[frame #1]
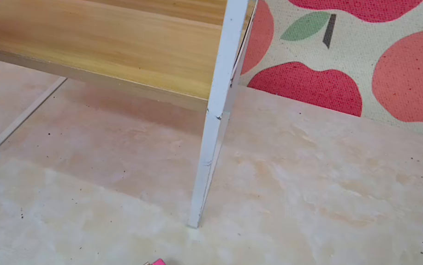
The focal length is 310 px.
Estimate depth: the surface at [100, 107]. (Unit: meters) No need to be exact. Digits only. 0.46
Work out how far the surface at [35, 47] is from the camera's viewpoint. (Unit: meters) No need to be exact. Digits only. 0.25
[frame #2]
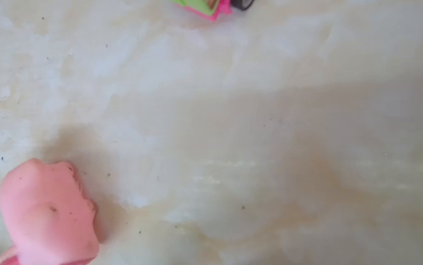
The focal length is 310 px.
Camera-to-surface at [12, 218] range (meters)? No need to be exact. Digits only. 0.10
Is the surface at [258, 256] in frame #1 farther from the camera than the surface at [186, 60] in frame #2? yes
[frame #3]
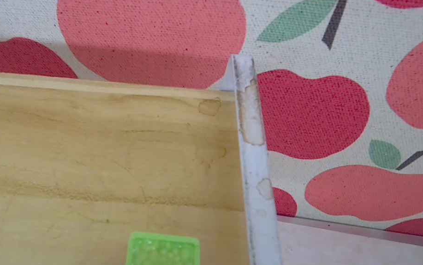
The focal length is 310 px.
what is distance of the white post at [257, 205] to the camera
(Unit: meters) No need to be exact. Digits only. 0.12
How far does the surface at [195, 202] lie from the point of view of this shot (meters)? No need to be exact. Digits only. 0.14
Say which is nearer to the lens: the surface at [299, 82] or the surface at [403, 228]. surface at [299, 82]
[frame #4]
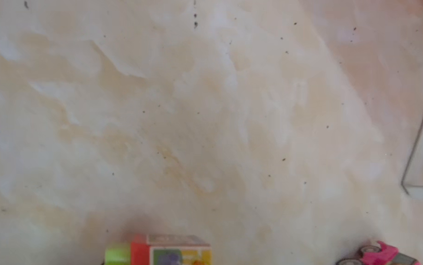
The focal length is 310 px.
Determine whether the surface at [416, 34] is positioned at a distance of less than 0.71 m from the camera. yes
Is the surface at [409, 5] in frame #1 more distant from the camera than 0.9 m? no
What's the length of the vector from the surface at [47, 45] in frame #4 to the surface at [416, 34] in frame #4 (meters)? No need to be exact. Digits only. 0.28
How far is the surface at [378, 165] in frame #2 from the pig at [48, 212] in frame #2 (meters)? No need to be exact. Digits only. 0.10
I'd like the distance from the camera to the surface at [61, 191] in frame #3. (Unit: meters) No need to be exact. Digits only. 0.13
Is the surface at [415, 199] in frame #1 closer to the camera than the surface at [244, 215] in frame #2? no
